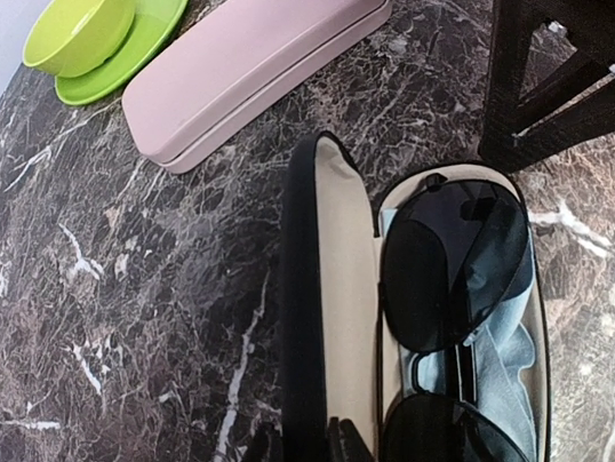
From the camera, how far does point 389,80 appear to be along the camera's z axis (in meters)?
0.188

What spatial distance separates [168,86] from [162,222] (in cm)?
7.7

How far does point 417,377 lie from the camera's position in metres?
0.123

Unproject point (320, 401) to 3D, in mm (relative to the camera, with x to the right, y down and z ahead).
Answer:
(3, 39, 84)

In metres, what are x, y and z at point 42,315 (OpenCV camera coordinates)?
(-0.190, 0.061, 0.234)

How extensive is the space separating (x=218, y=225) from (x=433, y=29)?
0.518 ft

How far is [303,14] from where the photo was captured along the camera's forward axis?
181 mm

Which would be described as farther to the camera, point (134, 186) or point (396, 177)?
point (134, 186)

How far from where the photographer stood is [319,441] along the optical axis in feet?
0.259

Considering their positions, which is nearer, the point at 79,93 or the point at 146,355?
the point at 146,355

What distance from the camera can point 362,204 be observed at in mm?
147

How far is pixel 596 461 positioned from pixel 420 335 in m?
0.100

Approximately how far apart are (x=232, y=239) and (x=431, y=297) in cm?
10.4

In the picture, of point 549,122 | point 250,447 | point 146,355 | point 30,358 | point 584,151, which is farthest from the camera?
point 30,358

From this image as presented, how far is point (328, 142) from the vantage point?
0.405 ft

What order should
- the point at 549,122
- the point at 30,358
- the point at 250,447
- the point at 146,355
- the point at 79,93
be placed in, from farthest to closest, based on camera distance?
the point at 79,93 → the point at 30,358 → the point at 146,355 → the point at 549,122 → the point at 250,447

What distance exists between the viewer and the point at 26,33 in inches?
14.94

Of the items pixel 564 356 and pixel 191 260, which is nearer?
pixel 564 356

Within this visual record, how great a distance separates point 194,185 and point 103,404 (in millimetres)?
142

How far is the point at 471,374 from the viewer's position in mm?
117

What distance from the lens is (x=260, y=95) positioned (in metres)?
0.195

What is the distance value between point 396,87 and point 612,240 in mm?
126

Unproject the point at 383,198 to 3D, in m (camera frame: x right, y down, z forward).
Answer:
(0.034, -0.014, 0.173)
